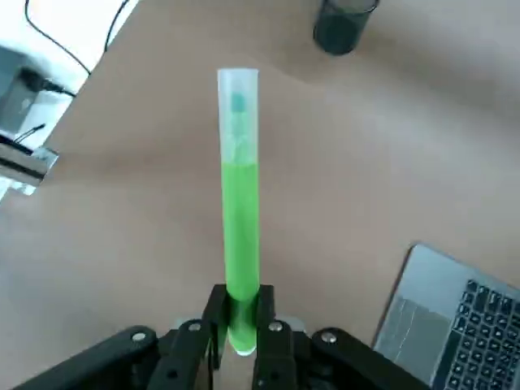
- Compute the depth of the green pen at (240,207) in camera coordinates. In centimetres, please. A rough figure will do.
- About 12cm.
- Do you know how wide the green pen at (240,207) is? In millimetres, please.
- Roughly 15mm.
